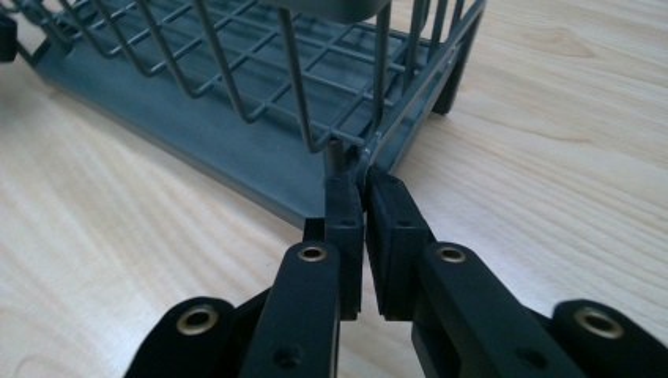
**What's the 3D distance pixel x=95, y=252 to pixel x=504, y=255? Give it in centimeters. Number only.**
17.8

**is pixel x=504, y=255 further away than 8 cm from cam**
Yep

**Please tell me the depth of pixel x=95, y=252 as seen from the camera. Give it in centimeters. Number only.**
15.5

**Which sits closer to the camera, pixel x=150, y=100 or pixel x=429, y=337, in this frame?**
pixel x=429, y=337

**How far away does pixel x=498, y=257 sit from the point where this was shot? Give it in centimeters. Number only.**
13.6

